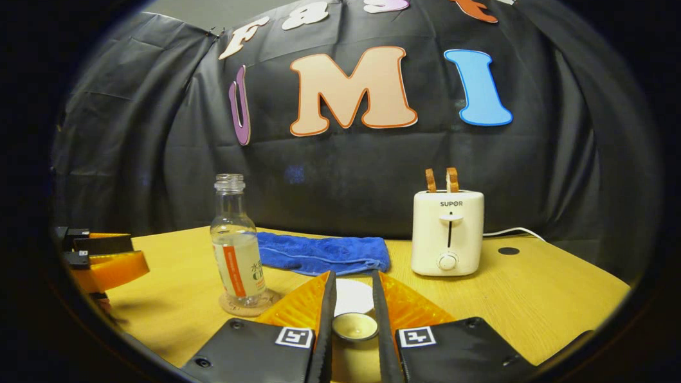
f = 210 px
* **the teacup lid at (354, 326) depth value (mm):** 88
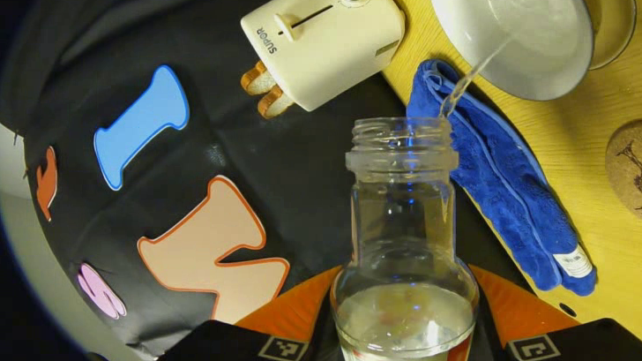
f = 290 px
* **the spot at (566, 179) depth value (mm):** 181
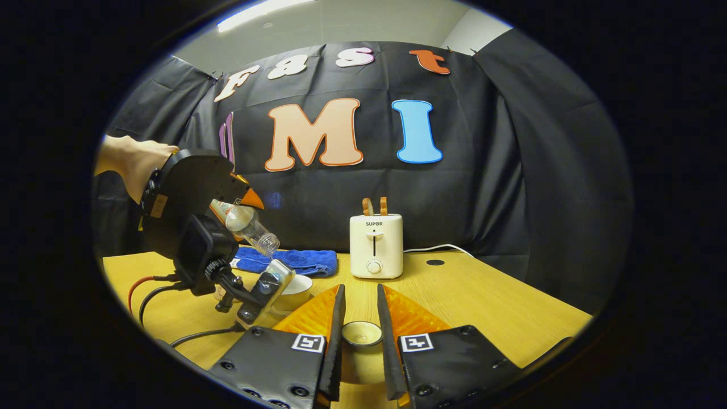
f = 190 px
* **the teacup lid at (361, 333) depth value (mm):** 87
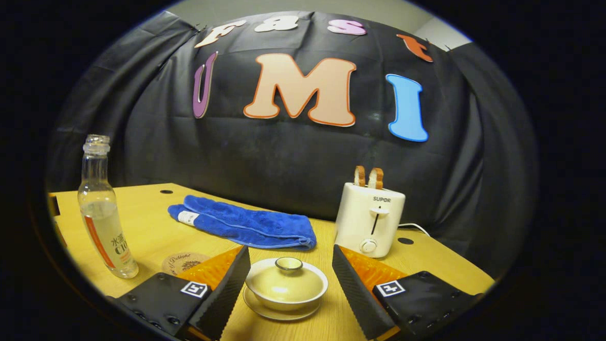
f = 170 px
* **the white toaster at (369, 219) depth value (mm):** 289
